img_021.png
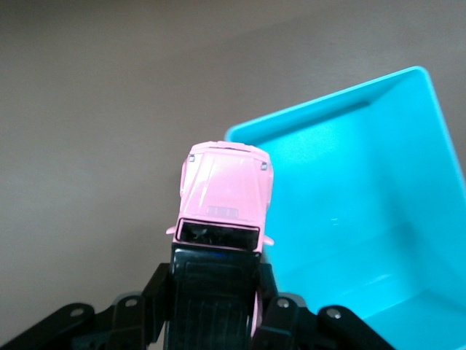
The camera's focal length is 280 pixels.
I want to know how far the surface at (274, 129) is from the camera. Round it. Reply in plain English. About 0.35 meters.
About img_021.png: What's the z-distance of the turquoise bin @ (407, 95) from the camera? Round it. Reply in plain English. About 0.29 meters from the camera.
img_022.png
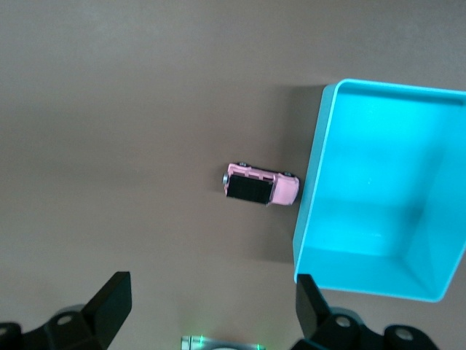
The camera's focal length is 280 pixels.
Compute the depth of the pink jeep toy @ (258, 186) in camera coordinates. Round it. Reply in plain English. Approximately 0.41 meters.
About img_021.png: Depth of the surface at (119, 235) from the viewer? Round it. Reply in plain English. Around 0.34 meters.
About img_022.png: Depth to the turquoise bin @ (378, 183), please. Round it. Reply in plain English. The camera is 0.45 meters from the turquoise bin @ (378, 183).
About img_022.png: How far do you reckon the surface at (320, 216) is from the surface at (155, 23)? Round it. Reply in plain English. roughly 0.39 meters
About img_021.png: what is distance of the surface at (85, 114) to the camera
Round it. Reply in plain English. It's about 0.34 meters away.
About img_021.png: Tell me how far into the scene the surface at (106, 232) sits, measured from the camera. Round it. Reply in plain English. Close to 0.34 meters.
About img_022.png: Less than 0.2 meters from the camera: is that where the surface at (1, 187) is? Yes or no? No.
